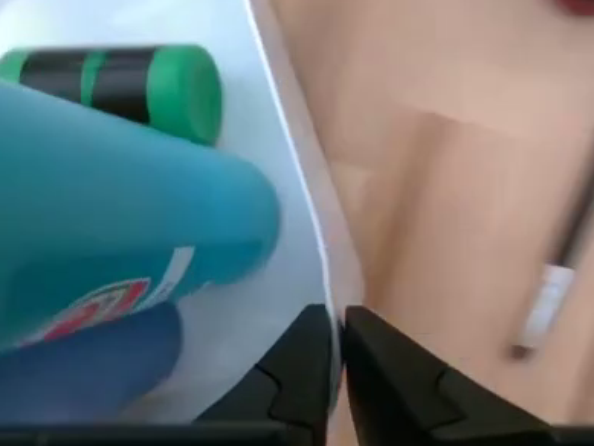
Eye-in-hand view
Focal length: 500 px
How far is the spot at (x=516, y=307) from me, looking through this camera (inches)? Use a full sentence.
The camera sees the spot at (x=516, y=307) at a depth of 6.9 inches.
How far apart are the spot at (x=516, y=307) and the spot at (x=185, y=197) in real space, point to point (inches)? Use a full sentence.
The Euclidean distance from the spot at (x=516, y=307) to the spot at (x=185, y=197) measures 5.0 inches.
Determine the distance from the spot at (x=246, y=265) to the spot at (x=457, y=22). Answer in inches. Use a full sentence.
The spot at (x=457, y=22) lies at a distance from the spot at (x=246, y=265) of about 4.6 inches.
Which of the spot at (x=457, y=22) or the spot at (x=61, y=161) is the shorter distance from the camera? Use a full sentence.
Looking at the spot at (x=457, y=22) and the spot at (x=61, y=161), the camera sits closer to the spot at (x=61, y=161).
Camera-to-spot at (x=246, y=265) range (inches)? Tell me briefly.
The spot at (x=246, y=265) is at a depth of 6.2 inches.
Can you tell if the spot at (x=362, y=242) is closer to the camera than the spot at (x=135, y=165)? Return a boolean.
false
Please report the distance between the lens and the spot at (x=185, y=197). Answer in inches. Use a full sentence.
In camera coordinates, the spot at (x=185, y=197) has a depth of 4.4 inches.
